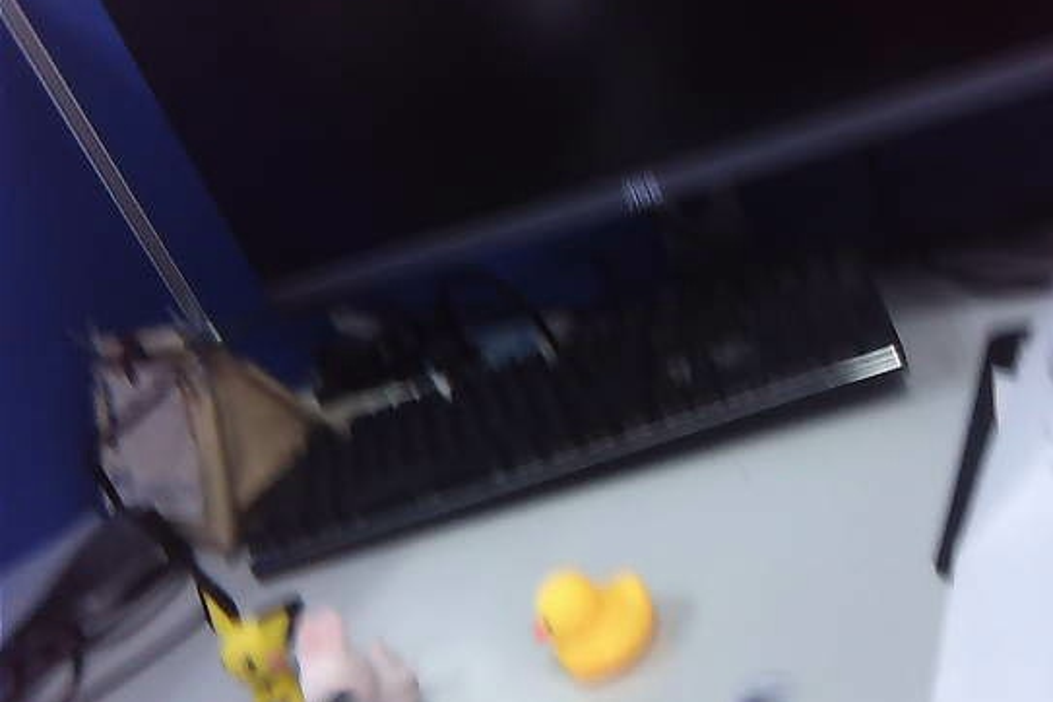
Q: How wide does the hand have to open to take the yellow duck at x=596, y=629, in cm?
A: About 5.2 centimetres.
